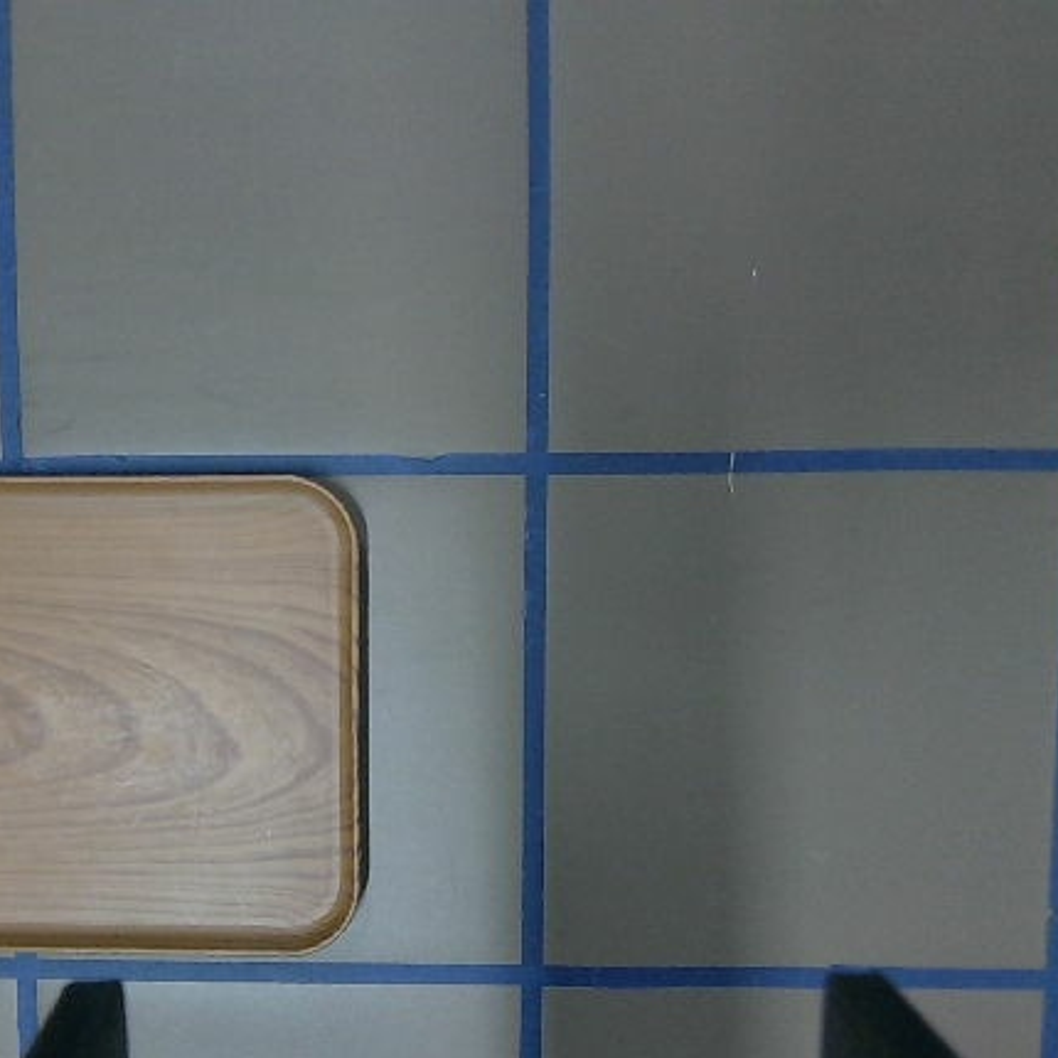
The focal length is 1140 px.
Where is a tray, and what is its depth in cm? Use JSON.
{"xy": [18, 712], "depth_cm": 53.6}
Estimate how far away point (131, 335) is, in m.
0.522
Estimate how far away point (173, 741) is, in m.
0.534
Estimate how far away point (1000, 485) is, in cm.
50.9
